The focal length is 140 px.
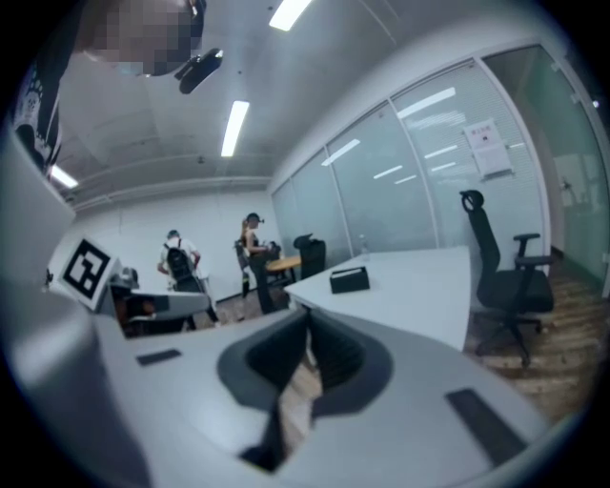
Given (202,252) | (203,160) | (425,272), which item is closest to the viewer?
(425,272)

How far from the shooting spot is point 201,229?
299.2 cm

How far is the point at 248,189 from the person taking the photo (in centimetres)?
371.1

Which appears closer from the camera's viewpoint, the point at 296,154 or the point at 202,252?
the point at 296,154

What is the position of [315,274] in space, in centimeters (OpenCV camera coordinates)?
(6.0, 35.8, 147.3)

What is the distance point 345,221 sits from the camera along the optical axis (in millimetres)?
1995

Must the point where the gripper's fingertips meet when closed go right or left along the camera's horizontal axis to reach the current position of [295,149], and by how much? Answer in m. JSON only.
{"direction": "left", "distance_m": 0.259}

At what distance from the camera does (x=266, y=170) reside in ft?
12.363

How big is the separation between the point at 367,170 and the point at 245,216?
3.106 m

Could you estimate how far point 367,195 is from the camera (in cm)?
165.2

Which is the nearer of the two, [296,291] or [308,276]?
[296,291]

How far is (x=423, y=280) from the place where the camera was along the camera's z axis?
566 millimetres

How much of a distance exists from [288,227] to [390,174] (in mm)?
2447

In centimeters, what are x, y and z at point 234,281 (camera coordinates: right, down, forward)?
(-180.3, 102.0, 319.5)

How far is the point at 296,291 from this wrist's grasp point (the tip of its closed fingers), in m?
0.843

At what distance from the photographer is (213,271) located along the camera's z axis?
117.09 inches

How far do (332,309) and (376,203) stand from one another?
141.5cm

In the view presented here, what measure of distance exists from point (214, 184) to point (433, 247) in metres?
4.088

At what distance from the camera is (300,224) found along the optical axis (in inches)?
114.45

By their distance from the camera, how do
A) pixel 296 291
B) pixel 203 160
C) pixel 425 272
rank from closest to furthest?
pixel 425 272 < pixel 296 291 < pixel 203 160

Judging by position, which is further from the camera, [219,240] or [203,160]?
[219,240]

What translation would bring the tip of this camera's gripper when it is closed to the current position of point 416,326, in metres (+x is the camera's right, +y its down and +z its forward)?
(0.324, 0.203, 0.220)

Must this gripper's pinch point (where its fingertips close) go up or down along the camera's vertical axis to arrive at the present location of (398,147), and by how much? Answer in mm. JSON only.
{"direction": "up", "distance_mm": 1028}

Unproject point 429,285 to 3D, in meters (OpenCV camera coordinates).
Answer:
(0.530, 0.202, 0.511)

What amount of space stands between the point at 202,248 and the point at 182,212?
1049mm

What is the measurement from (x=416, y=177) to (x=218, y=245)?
387.0 centimetres

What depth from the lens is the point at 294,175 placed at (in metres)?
2.811
